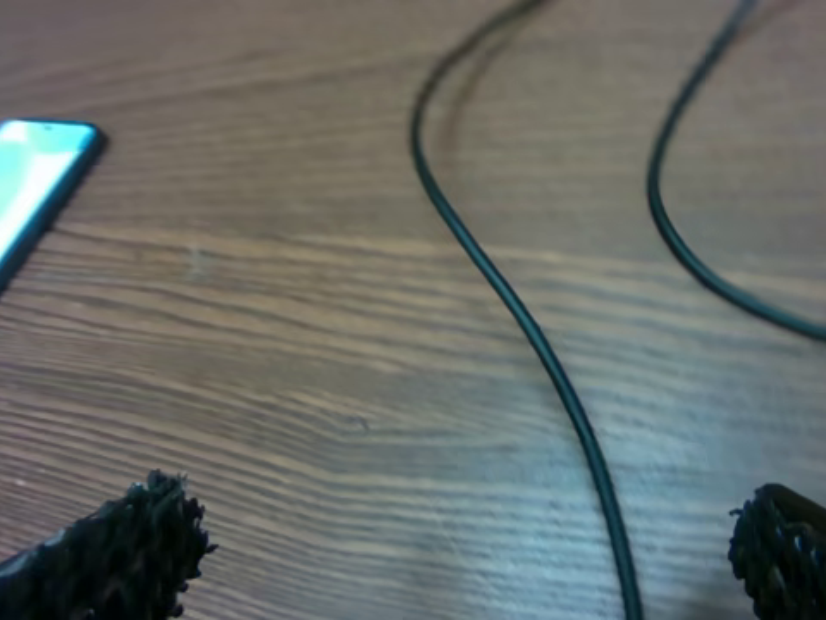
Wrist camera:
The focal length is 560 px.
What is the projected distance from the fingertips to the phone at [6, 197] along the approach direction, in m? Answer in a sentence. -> The fingertips would draw even with the phone at [6, 197] after a forward move of 0.205 m.
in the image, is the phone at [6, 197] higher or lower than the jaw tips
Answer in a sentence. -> In the image, the phone at [6, 197] appears higher than the jaw tips.
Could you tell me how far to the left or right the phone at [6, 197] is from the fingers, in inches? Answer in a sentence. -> The lateral offset of the phone at [6, 197] from the gripper fingertips is 9.5 in left.
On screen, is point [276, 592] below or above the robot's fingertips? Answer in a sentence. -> In the image, point [276, 592] is below the robot's fingertips.
